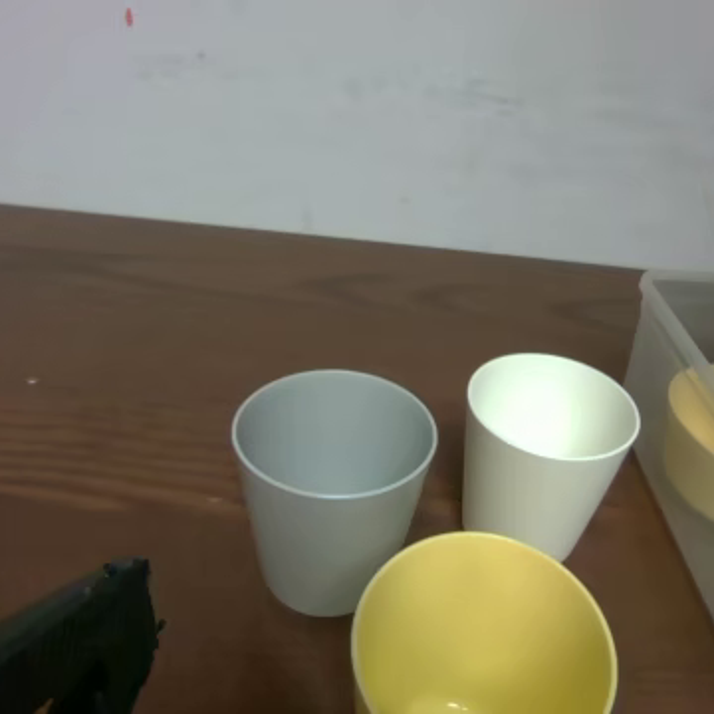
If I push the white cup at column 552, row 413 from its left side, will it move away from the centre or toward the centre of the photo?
Away from the centre
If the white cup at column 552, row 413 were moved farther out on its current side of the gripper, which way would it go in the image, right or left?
Right
